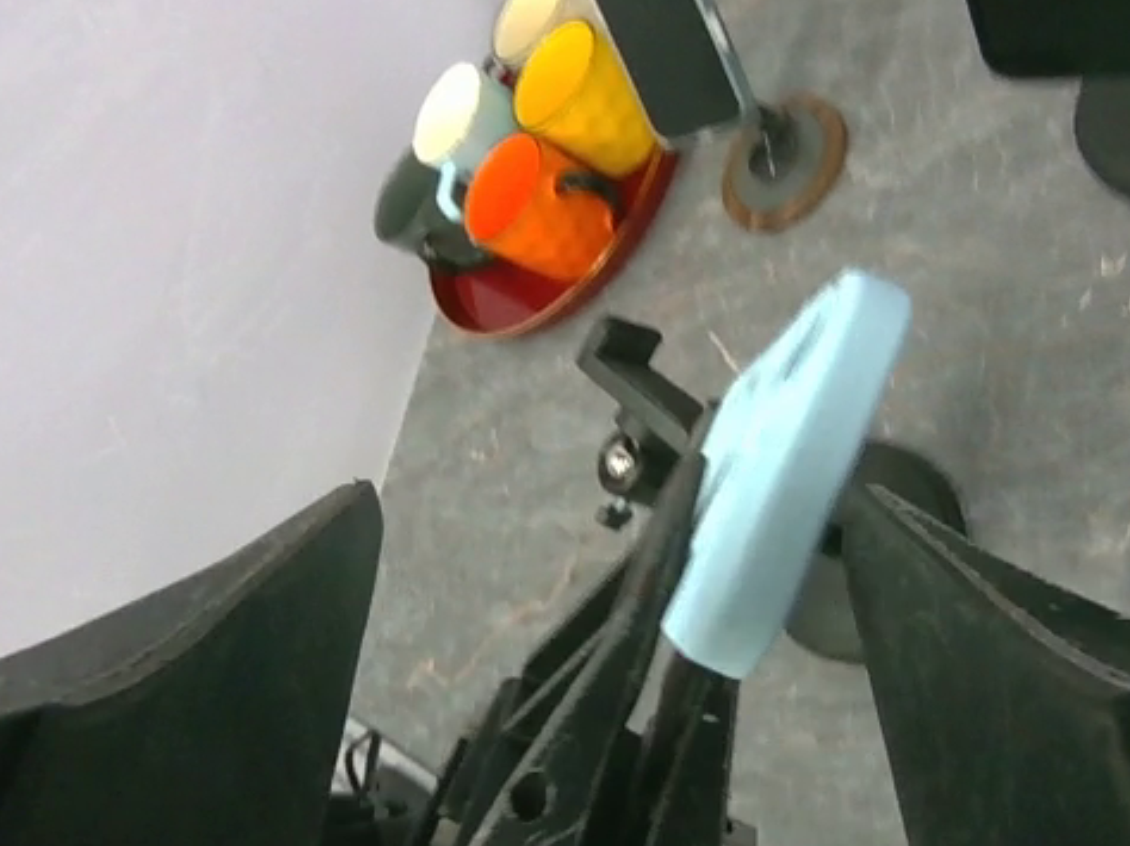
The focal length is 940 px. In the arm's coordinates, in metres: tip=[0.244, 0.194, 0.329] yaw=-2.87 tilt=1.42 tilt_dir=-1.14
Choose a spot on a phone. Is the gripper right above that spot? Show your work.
Phone: at (790, 473)
Where the gripper would land: (707, 536)
Offset right in the image ≈ 0.020 m
Offset up in the image ≈ 0.006 m
Image right, in the arm's axes = (cos(yaw), sin(yaw)) = (cos(-2.87), sin(-2.87)) = (-0.963, -0.268)
Image up, in the arm's axes = (-sin(yaw), cos(yaw)) = (0.268, -0.963)
Move = offset right · image right + offset up · image up = 0.020 · (-0.963, -0.268) + 0.006 · (0.268, -0.963) = (-0.018, -0.011) m
Target = tip + move = (0.244, 0.194) + (-0.018, -0.011) = (0.226, 0.183) m
Length of the move = √((-0.018)² + (-0.011)²) = 0.021 m
Lined up (within 0.02 m)? 0.021 ≥ 0.02, so no
